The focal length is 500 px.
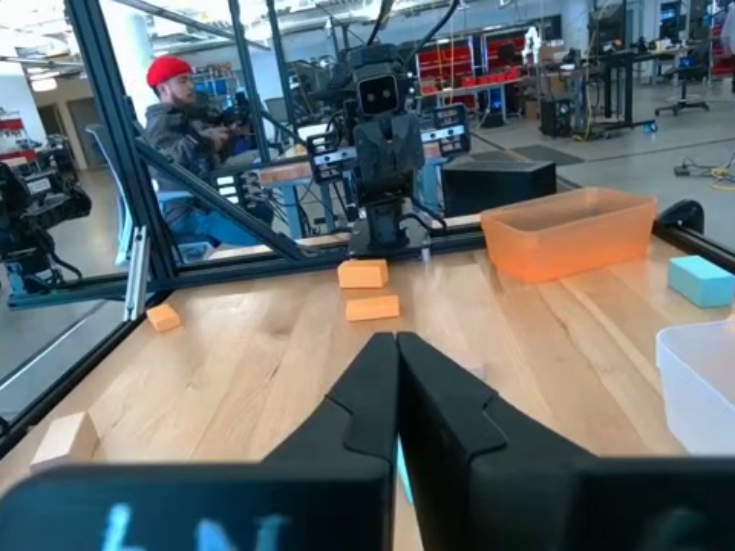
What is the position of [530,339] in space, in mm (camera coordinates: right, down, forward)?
(156, 61, 482)

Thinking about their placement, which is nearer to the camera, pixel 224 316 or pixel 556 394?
pixel 556 394

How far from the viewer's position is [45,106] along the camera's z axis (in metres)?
3.89

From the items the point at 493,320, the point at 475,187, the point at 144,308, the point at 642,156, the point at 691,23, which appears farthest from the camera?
the point at 691,23

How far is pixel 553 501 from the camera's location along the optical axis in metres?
0.05

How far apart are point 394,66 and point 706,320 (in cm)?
41.2

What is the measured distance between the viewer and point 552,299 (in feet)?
1.81

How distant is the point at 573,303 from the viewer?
0.54 meters

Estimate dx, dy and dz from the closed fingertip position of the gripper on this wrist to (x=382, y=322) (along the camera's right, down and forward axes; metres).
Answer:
(0.009, 0.034, 0.456)

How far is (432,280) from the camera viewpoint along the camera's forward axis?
25.71 inches

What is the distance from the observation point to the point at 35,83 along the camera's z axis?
384.6cm

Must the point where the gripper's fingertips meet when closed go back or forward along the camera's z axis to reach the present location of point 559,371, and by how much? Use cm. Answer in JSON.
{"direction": "forward", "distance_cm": 31.7}

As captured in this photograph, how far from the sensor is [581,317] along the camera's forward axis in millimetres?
506

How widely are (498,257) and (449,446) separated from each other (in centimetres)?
60.6

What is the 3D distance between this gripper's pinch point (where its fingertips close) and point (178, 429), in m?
0.38

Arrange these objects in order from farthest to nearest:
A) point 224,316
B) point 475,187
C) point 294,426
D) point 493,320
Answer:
point 475,187 → point 224,316 → point 493,320 → point 294,426

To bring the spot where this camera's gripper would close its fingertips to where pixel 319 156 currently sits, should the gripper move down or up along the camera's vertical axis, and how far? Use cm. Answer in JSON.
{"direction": "up", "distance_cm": 15.6}

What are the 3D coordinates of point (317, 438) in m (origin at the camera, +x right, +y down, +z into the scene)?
(-0.006, 0.020, 0.062)

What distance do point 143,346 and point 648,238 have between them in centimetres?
63.1

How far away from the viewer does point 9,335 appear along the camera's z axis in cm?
300.0

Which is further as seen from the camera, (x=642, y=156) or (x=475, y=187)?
(x=642, y=156)

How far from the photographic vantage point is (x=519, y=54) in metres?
4.50

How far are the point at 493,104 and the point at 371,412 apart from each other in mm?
5125

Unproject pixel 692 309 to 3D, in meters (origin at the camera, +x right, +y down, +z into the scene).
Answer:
(0.314, 0.033, 0.487)

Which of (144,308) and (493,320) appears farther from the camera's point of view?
(144,308)

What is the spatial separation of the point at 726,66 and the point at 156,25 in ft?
16.25

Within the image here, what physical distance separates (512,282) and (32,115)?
4.56m
